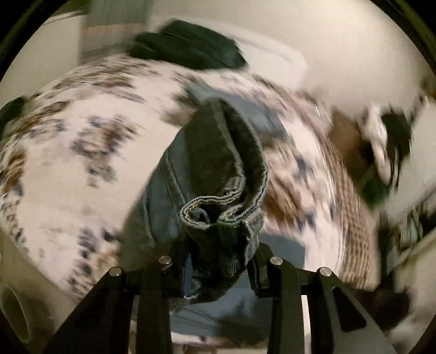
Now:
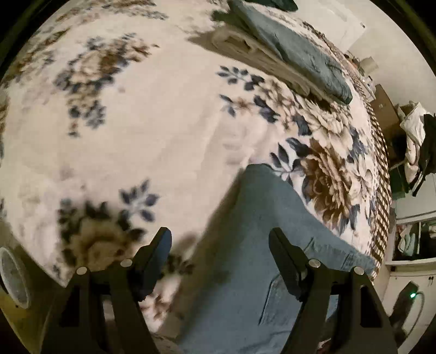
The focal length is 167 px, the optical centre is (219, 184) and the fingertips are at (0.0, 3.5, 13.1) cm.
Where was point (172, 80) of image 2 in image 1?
[155, 151]
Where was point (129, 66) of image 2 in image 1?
[124, 142]
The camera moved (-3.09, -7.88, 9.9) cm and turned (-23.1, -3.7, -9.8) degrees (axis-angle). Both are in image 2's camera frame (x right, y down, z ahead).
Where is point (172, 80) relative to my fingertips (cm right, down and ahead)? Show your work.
Match in image 1: (155, 151)
Lens distortion: too large to triangulate
Depth by eye ≈ 20.1 cm
Right of the camera ≈ -6.8 cm
Down from the camera ≈ -15.1 cm
From the fingertips = (right, down, depth) - fingertips = (-6.8, -15.1, 20.1) - (0.0, 3.5, 13.1) = (-6.8, -18.6, 7.0) cm
Between the fingers? no
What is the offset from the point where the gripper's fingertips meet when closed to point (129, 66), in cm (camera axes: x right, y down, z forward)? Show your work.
Match in image 1: (124, 142)
Lens distortion: too large to triangulate
Depth by eye ≈ 18.6 cm
Right of the camera ≈ -14.2 cm
Down from the camera ≈ -18.7 cm
From the fingertips = (right, down, depth) - fingertips = (-14.2, -18.7, 18.6) - (0.0, 3.5, 13.1) = (-14.2, -22.2, 5.5) cm
Between the fingers? no
